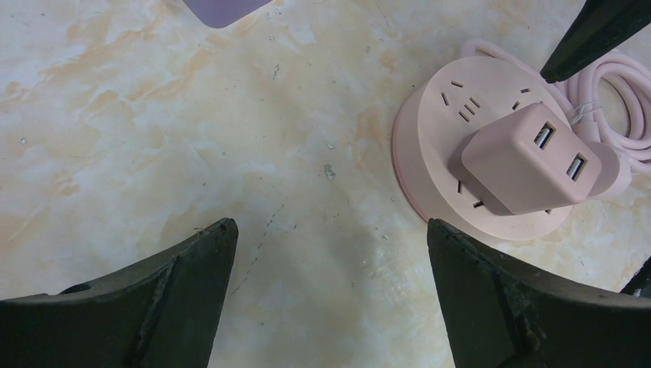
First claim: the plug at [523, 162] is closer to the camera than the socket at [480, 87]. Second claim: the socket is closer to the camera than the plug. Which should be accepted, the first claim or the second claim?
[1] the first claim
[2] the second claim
[1] the first claim
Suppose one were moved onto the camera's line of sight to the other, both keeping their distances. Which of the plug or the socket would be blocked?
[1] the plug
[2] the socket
[2] the socket
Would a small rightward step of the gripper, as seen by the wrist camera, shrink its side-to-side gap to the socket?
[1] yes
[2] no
[1] yes
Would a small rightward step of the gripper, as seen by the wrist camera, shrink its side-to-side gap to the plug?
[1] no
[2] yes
[2] yes
